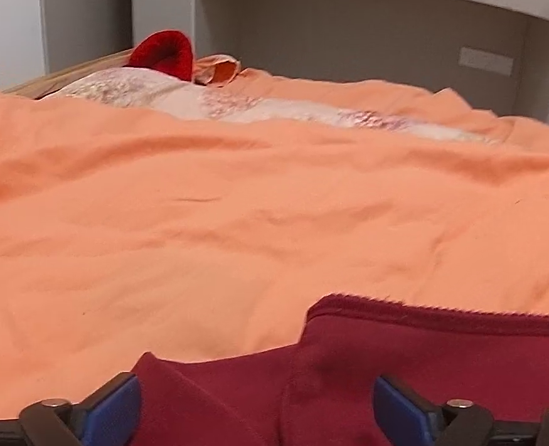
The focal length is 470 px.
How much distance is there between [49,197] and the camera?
1.180 ft

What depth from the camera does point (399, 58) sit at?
6.732 feet

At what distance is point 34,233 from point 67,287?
76mm

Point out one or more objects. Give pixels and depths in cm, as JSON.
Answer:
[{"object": "maroon garment", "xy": [534, 376], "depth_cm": 18.5}, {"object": "orange bedsheet", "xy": [127, 225], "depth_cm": 33.4}]

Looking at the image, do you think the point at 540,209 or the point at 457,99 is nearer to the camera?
the point at 540,209

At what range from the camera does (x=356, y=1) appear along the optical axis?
1.977m

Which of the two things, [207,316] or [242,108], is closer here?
[207,316]

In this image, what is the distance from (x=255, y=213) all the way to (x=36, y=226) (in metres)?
0.165

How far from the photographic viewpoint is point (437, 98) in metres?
1.066

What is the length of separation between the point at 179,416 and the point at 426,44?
217.0 cm

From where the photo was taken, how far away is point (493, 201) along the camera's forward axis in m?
0.403

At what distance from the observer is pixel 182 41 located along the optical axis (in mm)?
1104

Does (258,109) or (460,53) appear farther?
(460,53)

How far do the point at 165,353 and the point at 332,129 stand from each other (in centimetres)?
35.1

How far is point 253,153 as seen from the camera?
16.60 inches

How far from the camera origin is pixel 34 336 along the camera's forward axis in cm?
21.8

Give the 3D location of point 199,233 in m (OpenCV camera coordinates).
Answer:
(-0.053, 0.007, 0.332)

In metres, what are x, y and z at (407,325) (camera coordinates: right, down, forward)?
(0.061, 0.046, 0.205)
